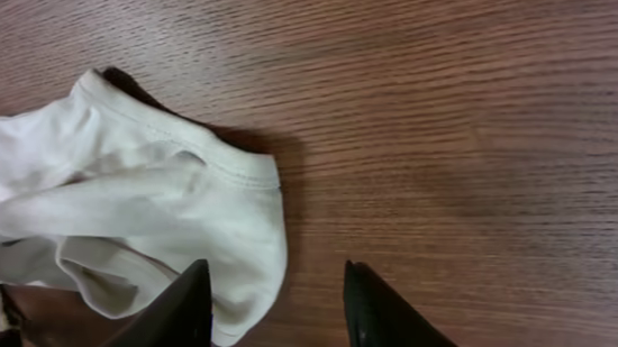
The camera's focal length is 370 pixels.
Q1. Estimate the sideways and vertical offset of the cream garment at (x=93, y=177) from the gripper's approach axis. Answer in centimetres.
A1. Left 11.1 centimetres, then down 3.3 centimetres.

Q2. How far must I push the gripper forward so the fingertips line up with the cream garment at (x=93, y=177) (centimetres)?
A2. 10.7 centimetres.

